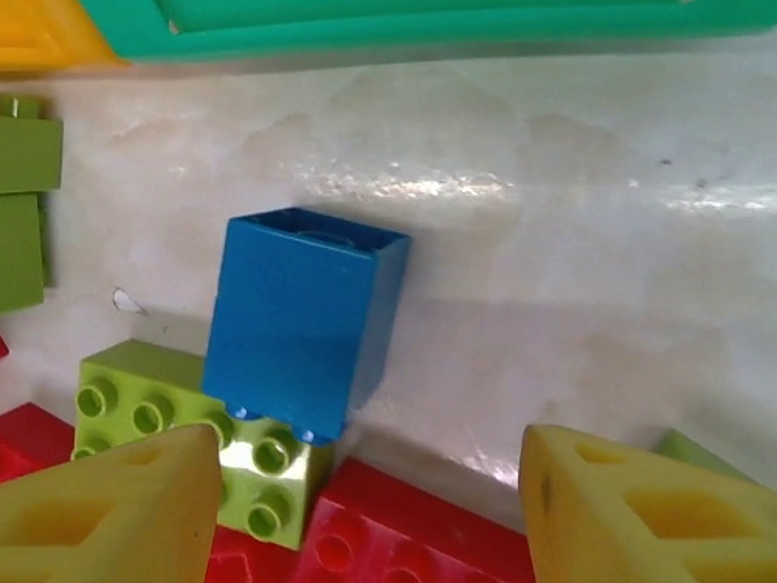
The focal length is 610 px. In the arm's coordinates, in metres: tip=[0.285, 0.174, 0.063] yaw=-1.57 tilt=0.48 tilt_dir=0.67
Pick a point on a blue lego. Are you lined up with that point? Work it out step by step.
Blue lego: at (309, 284)
Going straight down, the gripper lands at: (440, 356)
Offset right in the picture ≈ -0.019 m
Offset up in the picture ≈ 0.022 m
Picture right, in the arm's axes = (cos(yaw), sin(yaw)) = (cos(-1.57), sin(-1.57)) = (0.001, -1.000)
Picture up, in the arm's axes = (-sin(yaw), cos(yaw)) = (1.000, 0.001)
Move = offset right × picture right + offset up × picture up = -0.019 × (0.001, -1.000) + 0.022 × (1.000, 0.001) = (0.022, 0.019) m
New position = tip + move = (0.285, 0.174) + (0.022, 0.019) = (0.307, 0.193) m
Length of the move = √(0.022² + 0.019²) = 0.029 m
Lined up (within 0.02 m)? 0.029 ≥ 0.02, so no
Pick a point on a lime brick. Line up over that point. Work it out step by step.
Lime brick: at (137, 393)
Going straight down, the gripper lands at: (440, 356)
Offset right in the picture ≈ -0.070 m
Offset up in the picture ≈ -0.010 m
Picture right, in the arm's axes = (cos(yaw), sin(yaw)) = (cos(-1.57), sin(-1.57)) = (0.001, -1.000)
Picture up, in the arm's axes = (-sin(yaw), cos(yaw)) = (1.000, 0.001)
Move = offset right × picture right + offset up × picture up = -0.070 × (0.001, -1.000) + (-0.010) × (1.000, 0.001) = (-0.010, 0.070) m
New position = tip + move = (0.285, 0.174) + (-0.010, 0.070) = (0.275, 0.244) m
Length of the move = √((-0.010)² + 0.070²) = 0.071 m
Lined up before the move (within 0.02 m)? 0.071 ≥ 0.02, so no
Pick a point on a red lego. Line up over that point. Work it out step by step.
Red lego: at (385, 535)
Going straight down, the gripper lands at: (440, 356)
Offset right in the picture ≈ -0.008 m
Offset up in the picture ≈ -0.036 m
Picture right, in the arm's axes = (cos(yaw), sin(yaw)) = (cos(-1.57), sin(-1.57)) = (0.001, -1.000)
Picture up, in the arm's axes = (-sin(yaw), cos(yaw)) = (1.000, 0.001)
Move = offset right × picture right + offset up × picture up = -0.008 × (0.001, -1.000) + (-0.036) × (1.000, 0.001) = (-0.036, 0.008) m
New position = tip + move = (0.285, 0.174) + (-0.036, 0.008) = (0.249, 0.182) m
Length of the move = √((-0.036)² + 0.008²) = 0.037 m
Lined up before the move (within 0.02 m)? 0.037 ≥ 0.02, so no
